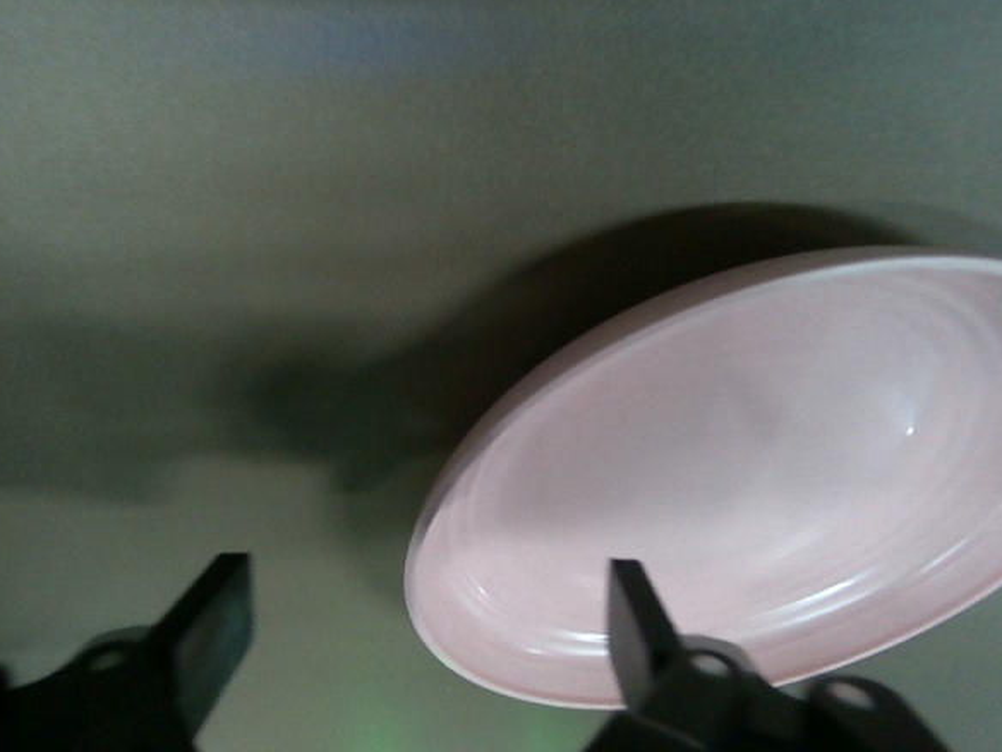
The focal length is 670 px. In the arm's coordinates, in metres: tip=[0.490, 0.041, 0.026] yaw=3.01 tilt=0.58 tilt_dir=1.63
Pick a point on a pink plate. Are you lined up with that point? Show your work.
Pink plate: at (781, 433)
Going straight down, the gripper lands at: (426, 558)
Error right in the image ~ 0.104 m
Error up in the image ~ 0.013 m
Image right, in the arm's axes = (cos(yaw), sin(yaw)) = (cos(3.01), sin(3.01)) = (-0.991, 0.131)
Image up, in the arm's axes = (-sin(yaw), cos(yaw)) = (-0.131, -0.991)
Move = error right * image right + error up * image up = 0.104 * (-0.991, 0.131) + 0.013 * (-0.131, -0.991) = (-0.105, 0.001) m
Goal = tip + move = (0.490, 0.041) + (-0.105, 0.001) = (0.385, 0.042) m
Length of the move = sqrt((-0.105)**2 + 0.001**2) = 0.105 m
Lined up (within 0.02 m)? 0.105 >= 0.02, so no
